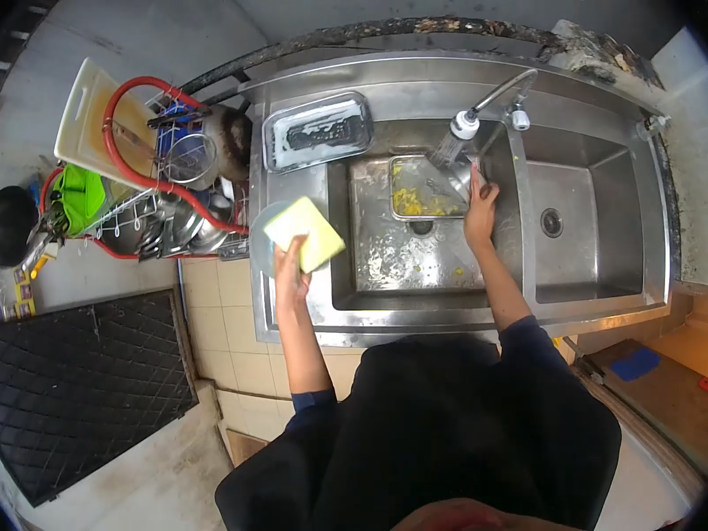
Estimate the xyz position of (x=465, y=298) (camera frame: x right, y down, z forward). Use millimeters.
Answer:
(402, 116, 915)

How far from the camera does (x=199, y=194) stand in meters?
0.76

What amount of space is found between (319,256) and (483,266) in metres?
0.31

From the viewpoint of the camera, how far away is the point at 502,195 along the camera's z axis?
75.6cm

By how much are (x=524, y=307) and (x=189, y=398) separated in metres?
1.87

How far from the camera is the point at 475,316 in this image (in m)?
0.63

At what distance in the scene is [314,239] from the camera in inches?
16.89

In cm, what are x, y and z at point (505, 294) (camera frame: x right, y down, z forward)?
(27.2, 5.0, 43.0)

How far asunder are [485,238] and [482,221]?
0.04 metres

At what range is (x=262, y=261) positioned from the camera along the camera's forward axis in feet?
2.10

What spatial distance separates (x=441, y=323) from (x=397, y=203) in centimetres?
45.8

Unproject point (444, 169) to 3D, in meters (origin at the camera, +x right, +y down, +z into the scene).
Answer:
(0.203, -0.216, 0.561)

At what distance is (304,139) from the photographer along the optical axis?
691mm

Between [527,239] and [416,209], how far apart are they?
1.358 ft

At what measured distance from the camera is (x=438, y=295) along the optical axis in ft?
3.09

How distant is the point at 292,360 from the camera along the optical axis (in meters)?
0.43

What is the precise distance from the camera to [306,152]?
68.9cm

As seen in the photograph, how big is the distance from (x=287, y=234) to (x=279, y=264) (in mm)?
50
